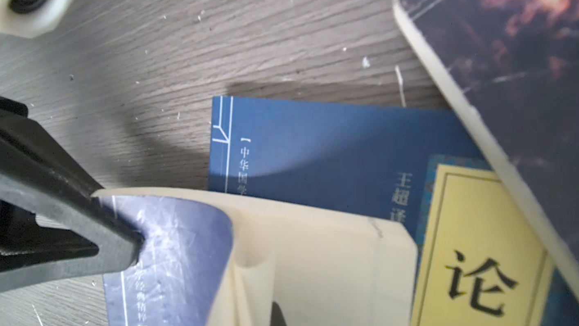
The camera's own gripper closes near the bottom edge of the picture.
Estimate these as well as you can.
- left or right of the jaws: the dark purple book at 562,59
Tell me briefly.
- Looks like right.
- vertical offset of the dark purple book at 562,59 from the tool axis in the gripper frame? Tell me briefly.
- Estimate: 0.079 m up.
